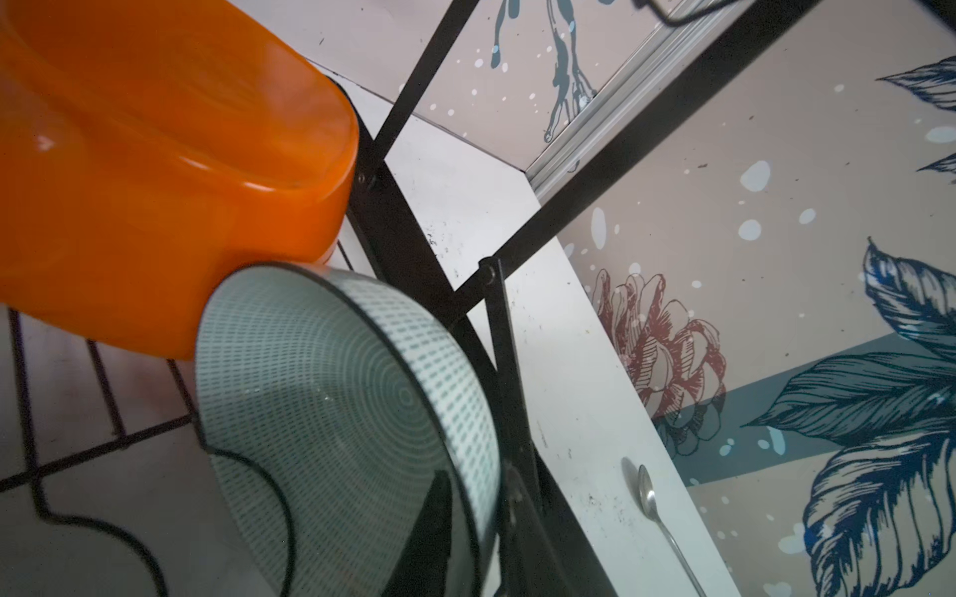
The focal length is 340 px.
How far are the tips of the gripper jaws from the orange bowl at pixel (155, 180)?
Approximately 10.8 cm
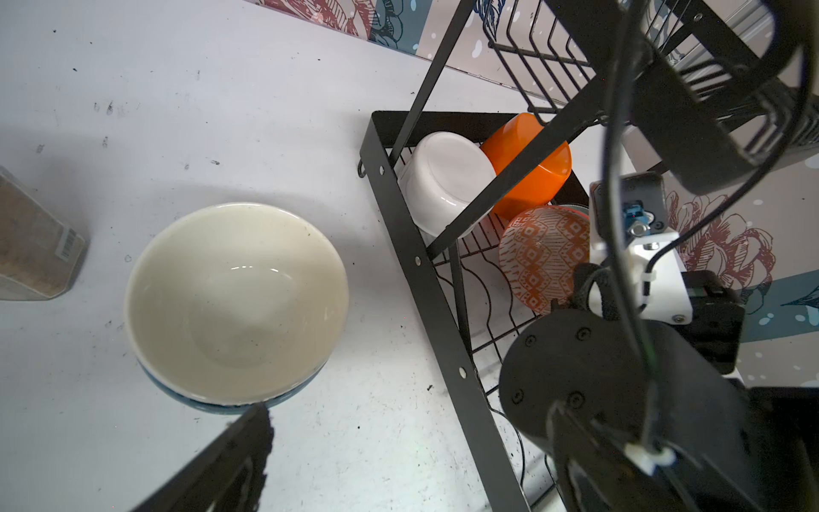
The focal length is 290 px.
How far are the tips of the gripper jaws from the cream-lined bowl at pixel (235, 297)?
Approximately 17.3 cm
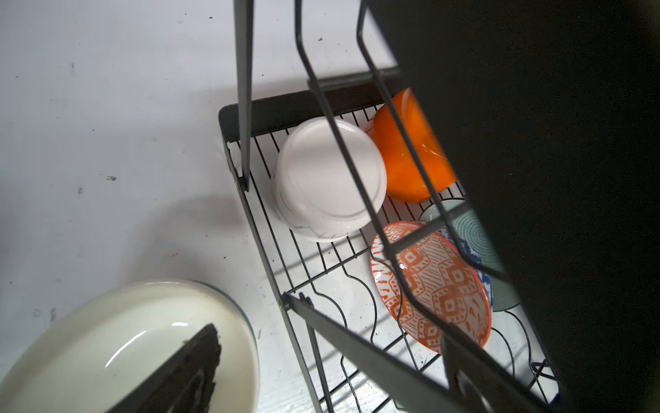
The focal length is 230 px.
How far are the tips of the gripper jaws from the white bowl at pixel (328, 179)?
Approximately 12.5 cm
